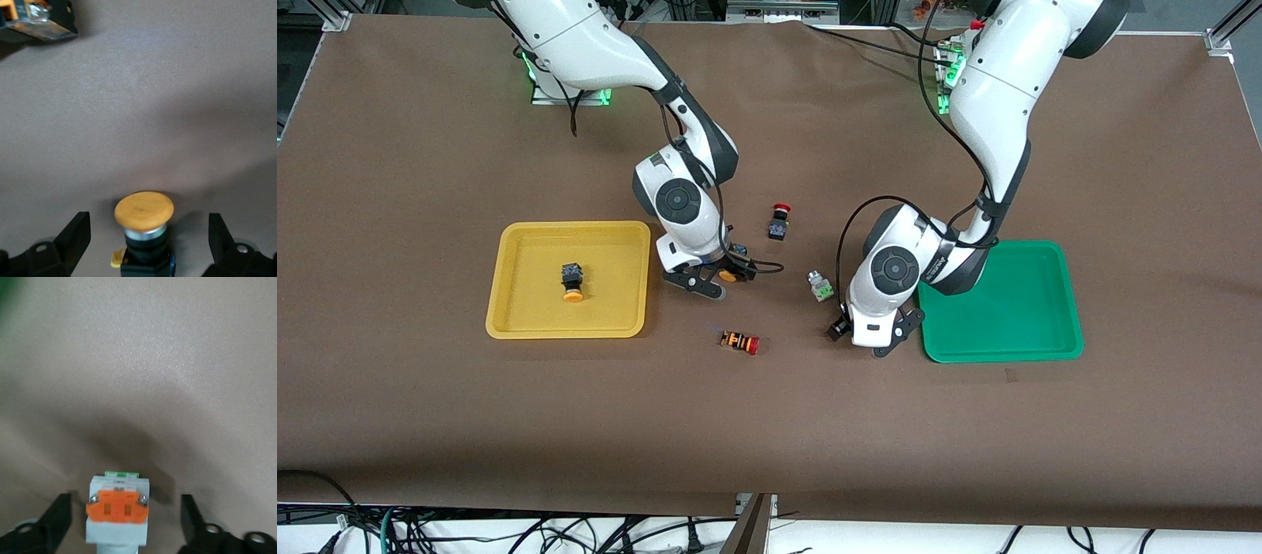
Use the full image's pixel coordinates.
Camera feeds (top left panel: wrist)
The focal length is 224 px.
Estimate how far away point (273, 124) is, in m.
0.15
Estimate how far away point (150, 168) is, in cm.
16.0
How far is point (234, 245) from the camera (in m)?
0.11
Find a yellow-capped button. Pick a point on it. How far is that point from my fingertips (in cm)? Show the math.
Where the fingertips would meet: at (151, 220), depth: about 16.4 cm
Yellow-capped button: at (145, 214), depth: about 14.2 cm
Forward = object depth - fingertip depth = 14.2 - 16.4 = -2.2 cm
Right of the fingertips: about -0.3 cm
Down from the fingertips: about -1.2 cm
Distance = sqrt(forward^2 + right^2 + down^2) = sqrt((-2.2)^2 + (-0.3)^2 + (-1.2)^2) = 2.5 cm
